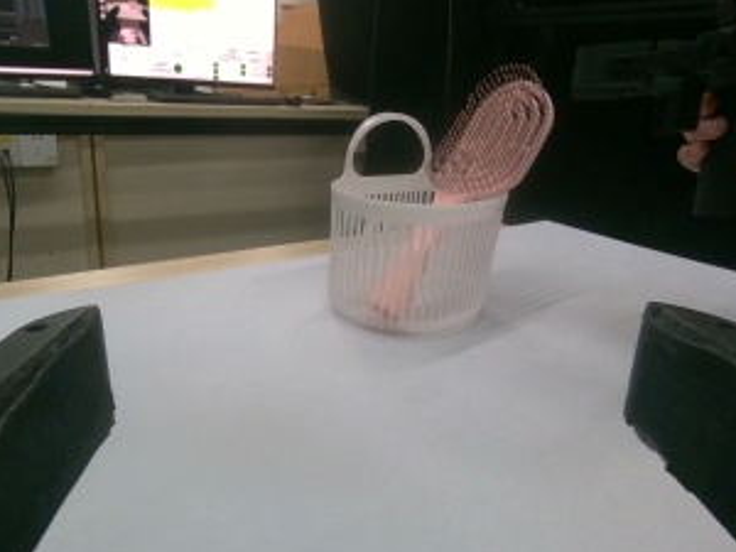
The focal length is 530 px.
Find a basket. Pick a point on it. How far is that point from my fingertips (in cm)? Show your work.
Where the fingertips would meet: at (360, 324), depth ≈ 11.4 cm
Basket: at (413, 246), depth ≈ 34.2 cm
Forward = object depth - fingertip depth = 34.2 - 11.4 = 22.8 cm
Right of the fingertips ≈ 5.3 cm
Down from the fingertips ≈ -3.5 cm
Total distance = √(forward² + right² + down²) = √(22.8² + 5.3² + (-3.5)²) = 23.7 cm
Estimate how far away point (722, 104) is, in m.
0.33
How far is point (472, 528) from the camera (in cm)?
21.4
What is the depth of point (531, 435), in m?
0.27
